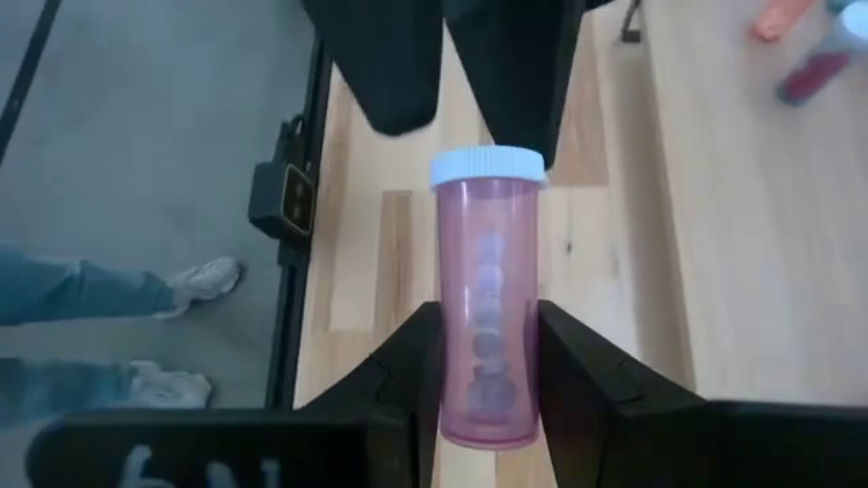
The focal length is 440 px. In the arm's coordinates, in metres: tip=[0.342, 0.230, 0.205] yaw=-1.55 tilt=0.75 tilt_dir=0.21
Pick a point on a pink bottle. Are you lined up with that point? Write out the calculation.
Pink bottle: at (487, 298)
Going straight down, the gripper lands at: (483, 321)
Offset right in the image ≈ 0.003 m
Offset up in the image ≈ 0.001 m
Image right, in the arm's axes = (cos(yaw), sin(yaw)) = (cos(-1.55), sin(-1.55)) = (0.021, -1.000)
Image up, in the arm's axes = (-sin(yaw), cos(yaw)) = (1.000, 0.021)
Move = offset right * image right + offset up * image up = 0.003 * (0.021, -1.000) + 0.001 * (1.000, 0.021) = (0.001, -0.003) m
Goal = tip + move = (0.342, 0.230) + (0.001, -0.003) = (0.343, 0.227) m
Distance to move = sqrt(0.001^2 + (-0.003)^2) = 0.003 m
Lined up (within 0.02 m)? 0.003 < 0.02, so yes
